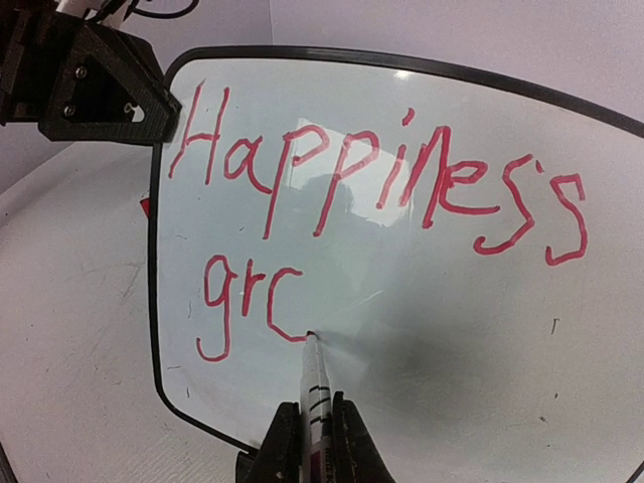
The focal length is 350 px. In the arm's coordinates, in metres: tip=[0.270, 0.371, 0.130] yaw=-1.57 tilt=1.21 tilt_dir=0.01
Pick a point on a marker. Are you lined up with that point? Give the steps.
Marker: pixel (315, 382)
Going straight down, the gripper lands at: (324, 464)
Offset right in the picture ~ -0.002 m
Offset up in the picture ~ 0.010 m
Picture right, in the arm's axes = (cos(yaw), sin(yaw)) = (cos(-1.57), sin(-1.57)) = (0.001, -1.000)
Picture up, in the arm's axes = (-sin(yaw), cos(yaw)) = (1.000, 0.001)
Move = offset right * picture right + offset up * picture up = -0.002 * (0.001, -1.000) + 0.010 * (1.000, 0.001) = (0.010, 0.002) m
New position = tip + move = (0.270, 0.371) + (0.010, 0.002) = (0.280, 0.373) m
Length of the move = sqrt(0.010**2 + 0.002**2) = 0.010 m
Lined up (within 0.02 m)? 0.010 < 0.02, so yes
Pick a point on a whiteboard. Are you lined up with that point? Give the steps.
Whiteboard: pixel (433, 332)
Going straight down, the gripper lands at: (324, 464)
Offset right in the picture ~ 0.043 m
Offset up in the picture ~ 0.034 m
Picture right, in the arm's axes = (cos(yaw), sin(yaw)) = (cos(-1.57), sin(-1.57)) = (0.001, -1.000)
Picture up, in the arm's axes = (-sin(yaw), cos(yaw)) = (1.000, 0.001)
Move = offset right * picture right + offset up * picture up = 0.043 * (0.001, -1.000) + 0.034 * (1.000, 0.001) = (0.034, -0.043) m
New position = tip + move = (0.270, 0.371) + (0.034, -0.043) = (0.304, 0.328) m
Length of the move = sqrt(0.034**2 + (-0.043)**2) = 0.055 m
Lined up (within 0.02 m)? 0.055 >= 0.02, so no
